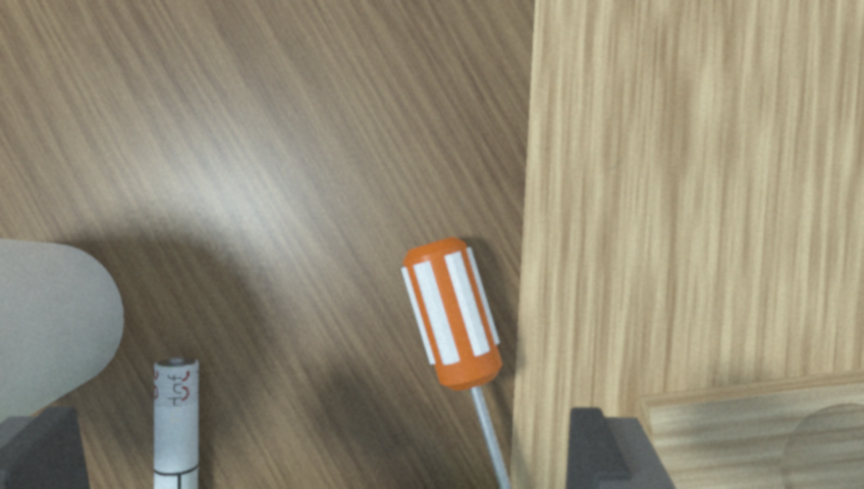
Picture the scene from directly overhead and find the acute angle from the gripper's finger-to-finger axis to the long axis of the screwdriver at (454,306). 73 degrees
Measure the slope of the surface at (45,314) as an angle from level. 84 degrees
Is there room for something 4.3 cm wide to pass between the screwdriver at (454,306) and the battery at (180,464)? yes
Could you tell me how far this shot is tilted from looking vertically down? 6 degrees
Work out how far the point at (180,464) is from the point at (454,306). 11.1 cm
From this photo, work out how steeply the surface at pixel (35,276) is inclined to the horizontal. 84 degrees
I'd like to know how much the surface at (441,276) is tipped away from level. 6 degrees
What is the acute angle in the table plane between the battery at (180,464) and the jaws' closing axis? 89 degrees
